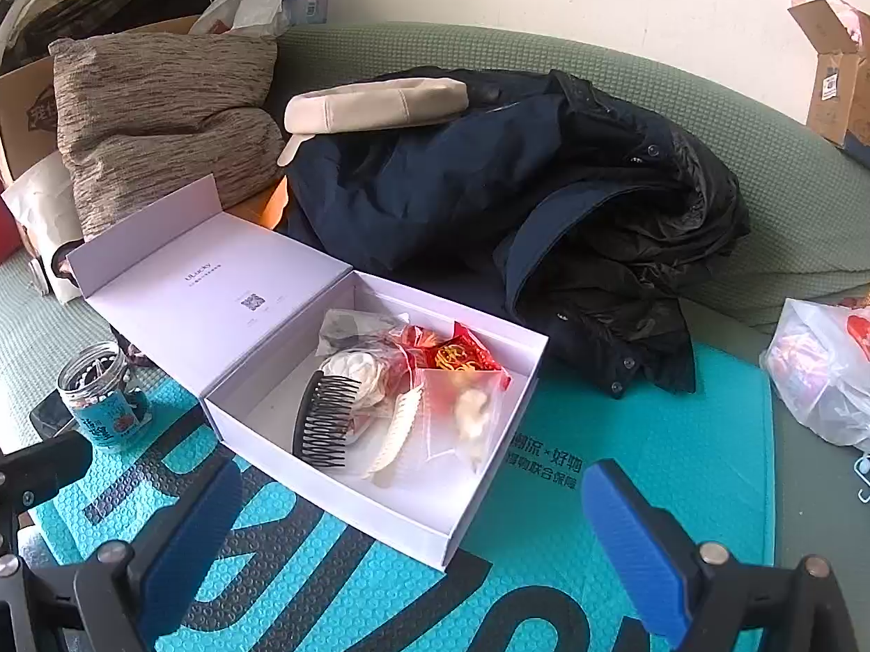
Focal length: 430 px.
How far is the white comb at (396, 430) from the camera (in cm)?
37.4
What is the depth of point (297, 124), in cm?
43.9
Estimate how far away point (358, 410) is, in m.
0.376
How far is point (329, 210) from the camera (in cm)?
43.0
